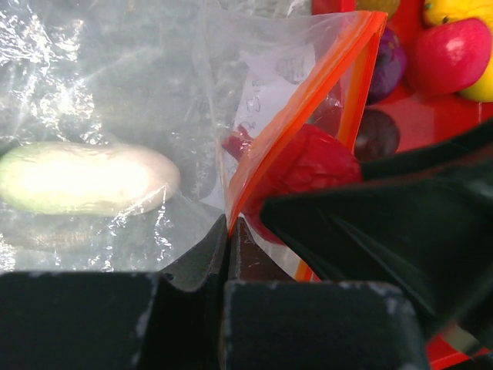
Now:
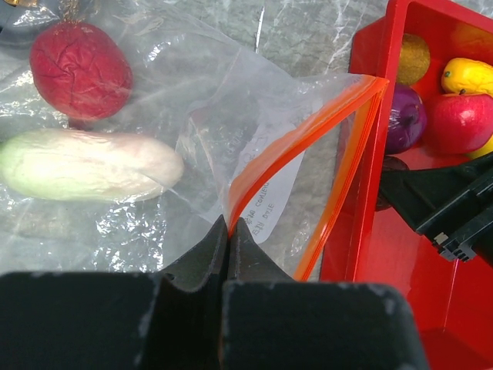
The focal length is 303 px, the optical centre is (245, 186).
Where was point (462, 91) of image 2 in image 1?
[445, 19]
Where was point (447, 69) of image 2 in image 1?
[427, 2]
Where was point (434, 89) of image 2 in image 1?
[414, 25]
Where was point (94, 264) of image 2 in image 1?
[61, 264]
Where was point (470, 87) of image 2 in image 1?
[456, 16]
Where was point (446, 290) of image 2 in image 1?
hidden
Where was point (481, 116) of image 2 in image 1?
[469, 42]
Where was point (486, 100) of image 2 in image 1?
[473, 24]
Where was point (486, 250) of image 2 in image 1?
moved
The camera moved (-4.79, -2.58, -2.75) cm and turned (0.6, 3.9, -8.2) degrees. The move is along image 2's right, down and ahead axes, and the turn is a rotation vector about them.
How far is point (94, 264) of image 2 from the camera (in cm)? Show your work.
Same point in image 1: (61, 264)
Lens distortion: small
Corrected for the turn = (61, 264) rotated by (-0.6, -3.9, 8.2) degrees = (21, 241)
Shift in x = 21 − 94 = -73 px
Pixels from centre = 21 − 245 = -224 px
Depth = (focal length × move right − pixels from centre × move ahead) / shift = (303 × (-4.79) − (-224) × (-2.75)) / (-73) = (-1451.37 − 616) / (-73) = -2067.37 / (-73) = 28.3 cm
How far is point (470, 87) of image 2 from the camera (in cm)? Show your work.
Same point in image 1: (456, 16)
Lens distortion: small
Corrected for the turn = (456, 16) rotated by (-0.6, -3.9, 8.2) degrees = (446, 56)
Shift in y = 56 − 87 = -31 px
Pixels from centre = 56 − 186 = -130 px
Depth = (focal length × move down − pixels from centre × move ahead) / shift = (303 × (-2.58) − (-130) × (-2.75)) / (-31) = (-781.74 − 357.5) / (-31) = -1139.24 / (-31) = 36.7 cm
